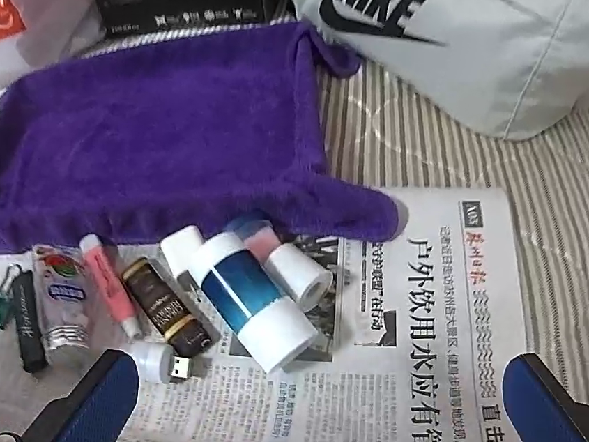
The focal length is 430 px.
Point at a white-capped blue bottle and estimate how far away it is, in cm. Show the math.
Pixel: (275, 331)
Edge pixels: (218, 311), (262, 268)
Span in the image = sqrt((262 - 218)^2 + (311 - 268)^2) = 62 px
True span ≈ 3.3 cm
Distance = focal length * true span / span in the image = 430 * 3.3 / 62 = 22.9 cm
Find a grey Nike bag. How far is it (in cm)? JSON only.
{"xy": [519, 10], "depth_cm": 23.3}
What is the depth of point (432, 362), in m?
0.23
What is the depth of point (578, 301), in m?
0.24
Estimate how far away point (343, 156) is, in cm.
32.3
